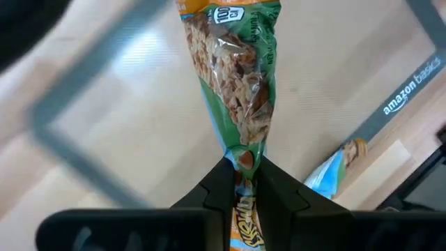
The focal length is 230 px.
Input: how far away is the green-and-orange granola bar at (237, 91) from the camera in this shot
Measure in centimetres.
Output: 8.0 centimetres
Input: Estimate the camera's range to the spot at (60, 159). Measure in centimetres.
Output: 22.9 centimetres
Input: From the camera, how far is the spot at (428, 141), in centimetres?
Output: 28.4 centimetres
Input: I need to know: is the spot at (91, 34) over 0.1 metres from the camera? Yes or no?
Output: Yes
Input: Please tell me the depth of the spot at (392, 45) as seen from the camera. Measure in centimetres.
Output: 25.5 centimetres
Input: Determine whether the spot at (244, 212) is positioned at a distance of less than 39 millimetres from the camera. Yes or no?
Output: No
